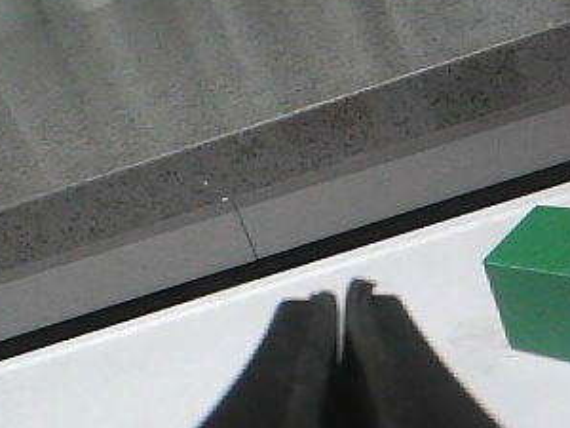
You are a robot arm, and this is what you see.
[request] Now determine: the surface at (107, 263) or the surface at (291, 373), which is farther from the camera?
[reply] The surface at (107, 263)
[request] distance camera the surface at (527, 389)
Use mm.
[reply] ~404 mm
[request] Depth to the surface at (278, 155), please. Use mm.
[reply] ~541 mm
[request] Distance of the surface at (76, 231) from camera < 800 mm? (Y/N)
[reply] Y
[request] Tell me how far it is between the surface at (249, 175) and the surface at (278, 155). Use mm.
[reply] ~22 mm
[request] What's the distance from my viewpoint to the surface at (246, 103)? Use mm.
[reply] ~572 mm
[request] I'd like the distance from the camera to the surface at (249, 175). Use mm.
[reply] ~548 mm
